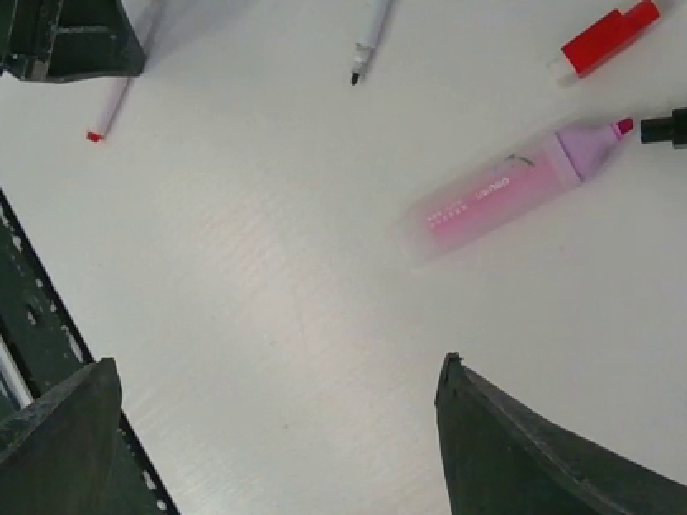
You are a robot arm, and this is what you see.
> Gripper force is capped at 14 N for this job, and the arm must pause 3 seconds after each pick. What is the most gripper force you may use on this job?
I may use at most 14 N of gripper force.
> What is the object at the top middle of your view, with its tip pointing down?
It is a slim, pale pen with a black tip.
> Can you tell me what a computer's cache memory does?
It keeps frequently used data close to the processor so it can be reached faster.
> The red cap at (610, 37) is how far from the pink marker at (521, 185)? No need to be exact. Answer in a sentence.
The pink marker at (521, 185) and the red cap at (610, 37) sit about 62 millimetres from each other.
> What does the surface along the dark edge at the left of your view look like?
It is dark and marked with scattered pale, chipped-looking spots.
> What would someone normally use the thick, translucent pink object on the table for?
It looks like a highlighter, which is normally used to mark text in a bright colour.
